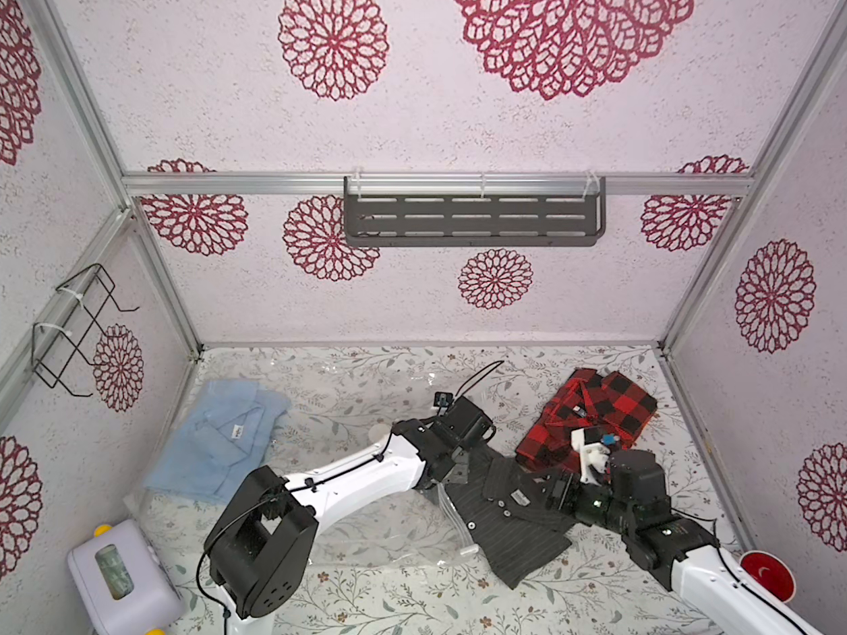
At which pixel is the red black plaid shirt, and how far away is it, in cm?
(614, 398), 108.9 cm
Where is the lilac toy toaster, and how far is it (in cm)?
(127, 596), 75.6 cm
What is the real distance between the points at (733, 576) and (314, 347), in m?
0.957
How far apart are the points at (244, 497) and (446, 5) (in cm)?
75.9
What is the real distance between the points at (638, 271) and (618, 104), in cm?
38.5
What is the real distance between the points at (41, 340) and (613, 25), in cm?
97.9
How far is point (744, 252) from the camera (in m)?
1.020
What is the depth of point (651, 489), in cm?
63.3
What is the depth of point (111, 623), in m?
0.741
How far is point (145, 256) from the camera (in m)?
1.042
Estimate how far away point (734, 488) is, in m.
1.032
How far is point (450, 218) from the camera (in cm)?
94.8
